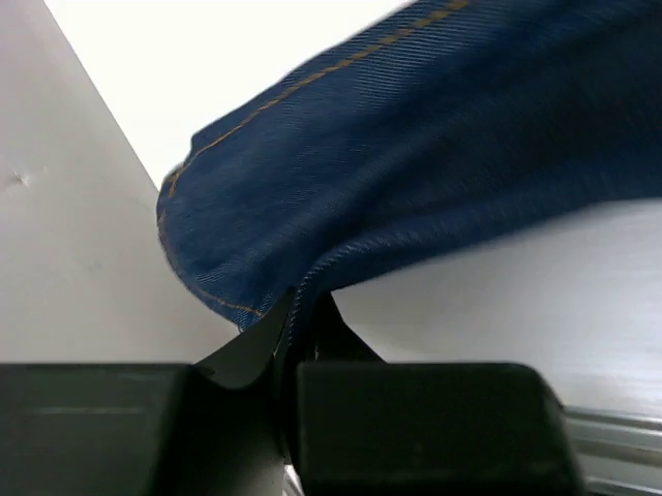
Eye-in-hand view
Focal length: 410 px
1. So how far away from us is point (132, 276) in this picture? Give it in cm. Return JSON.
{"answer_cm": 25.6}
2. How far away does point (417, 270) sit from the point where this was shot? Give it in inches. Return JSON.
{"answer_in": 5.8}
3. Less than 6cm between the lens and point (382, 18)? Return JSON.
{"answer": false}
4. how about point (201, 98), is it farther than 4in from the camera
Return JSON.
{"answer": true}
